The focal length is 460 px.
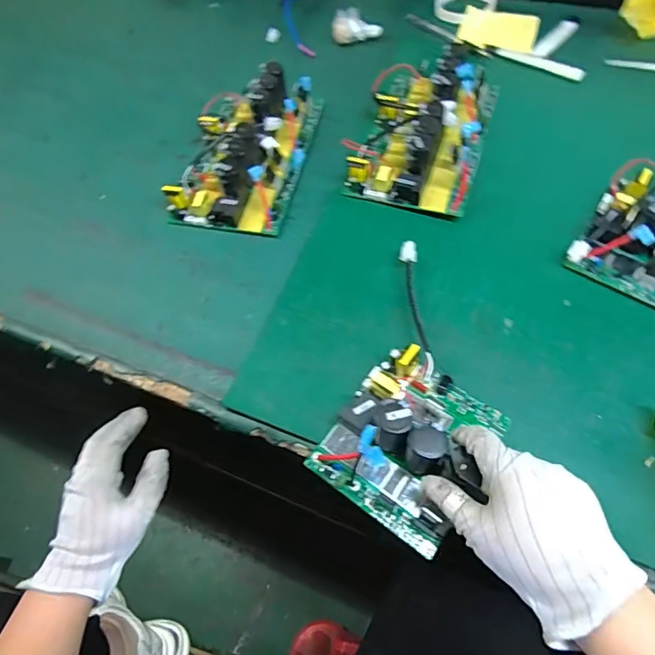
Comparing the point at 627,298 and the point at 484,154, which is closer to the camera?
the point at 627,298

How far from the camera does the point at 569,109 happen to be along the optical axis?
0.620 metres

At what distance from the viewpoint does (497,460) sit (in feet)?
1.015

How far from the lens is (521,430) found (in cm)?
40.7

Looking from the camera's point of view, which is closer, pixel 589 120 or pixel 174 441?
pixel 589 120

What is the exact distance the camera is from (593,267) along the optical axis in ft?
1.570

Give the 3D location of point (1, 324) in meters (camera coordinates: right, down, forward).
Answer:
(-0.355, -0.003, 0.496)

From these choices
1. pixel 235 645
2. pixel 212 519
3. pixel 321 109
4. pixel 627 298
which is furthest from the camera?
pixel 212 519

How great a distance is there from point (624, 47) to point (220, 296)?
0.664m

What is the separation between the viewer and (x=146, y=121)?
658 mm

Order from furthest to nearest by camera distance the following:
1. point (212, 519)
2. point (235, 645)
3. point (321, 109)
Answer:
1. point (212, 519)
2. point (235, 645)
3. point (321, 109)

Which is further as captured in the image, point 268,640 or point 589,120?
point 268,640

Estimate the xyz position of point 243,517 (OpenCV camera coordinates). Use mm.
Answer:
(-192, 432, 1047)

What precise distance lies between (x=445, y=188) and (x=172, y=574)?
95.2cm

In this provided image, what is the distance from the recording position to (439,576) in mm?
483

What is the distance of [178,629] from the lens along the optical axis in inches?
28.78

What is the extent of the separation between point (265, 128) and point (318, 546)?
863 millimetres

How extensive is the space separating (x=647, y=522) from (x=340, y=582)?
78.9 centimetres

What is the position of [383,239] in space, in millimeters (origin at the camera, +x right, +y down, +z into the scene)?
(62, -97, 516)

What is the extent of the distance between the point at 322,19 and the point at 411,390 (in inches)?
25.26

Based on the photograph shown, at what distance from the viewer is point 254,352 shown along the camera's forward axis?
45.7 cm

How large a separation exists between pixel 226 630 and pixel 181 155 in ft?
2.956

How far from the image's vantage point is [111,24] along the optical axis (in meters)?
0.768
